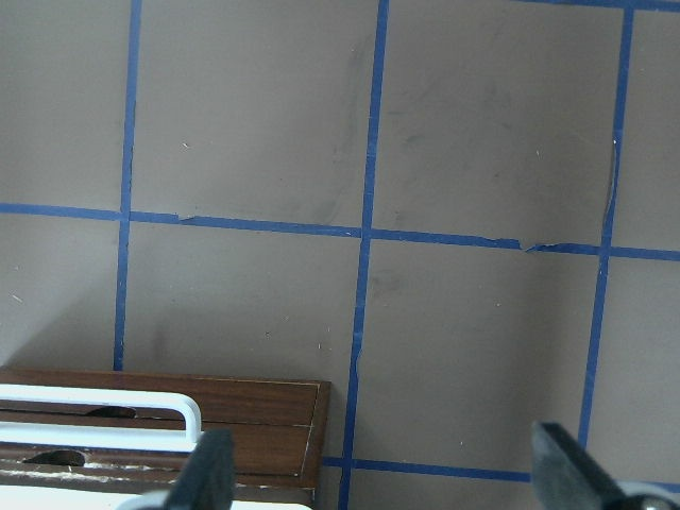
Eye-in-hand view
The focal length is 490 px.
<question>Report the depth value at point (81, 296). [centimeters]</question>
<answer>50.8 cm</answer>
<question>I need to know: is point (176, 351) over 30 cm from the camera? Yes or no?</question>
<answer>yes</answer>
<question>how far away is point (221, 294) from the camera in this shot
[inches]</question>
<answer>19.8 in</answer>
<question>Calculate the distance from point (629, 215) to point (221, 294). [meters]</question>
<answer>0.416 m</answer>
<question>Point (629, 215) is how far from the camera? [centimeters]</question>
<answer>48.5 cm</answer>
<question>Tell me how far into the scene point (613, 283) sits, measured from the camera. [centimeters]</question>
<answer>49.0 cm</answer>
